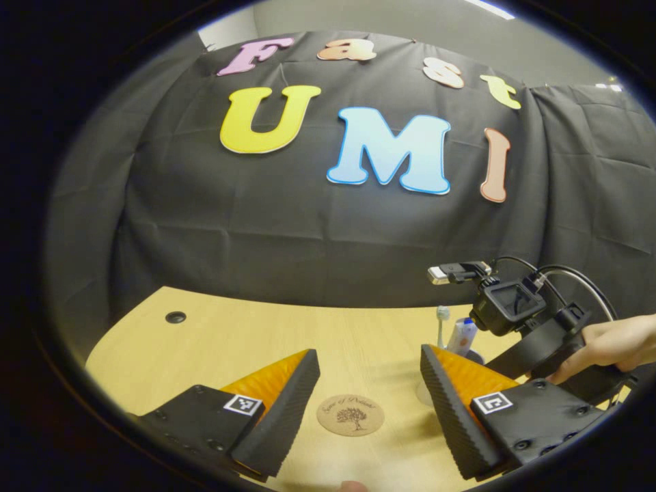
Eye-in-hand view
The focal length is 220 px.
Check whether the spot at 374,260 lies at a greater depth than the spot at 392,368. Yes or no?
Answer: Yes
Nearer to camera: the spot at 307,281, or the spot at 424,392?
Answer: spot at 424,392
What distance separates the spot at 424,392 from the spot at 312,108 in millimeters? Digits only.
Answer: 952
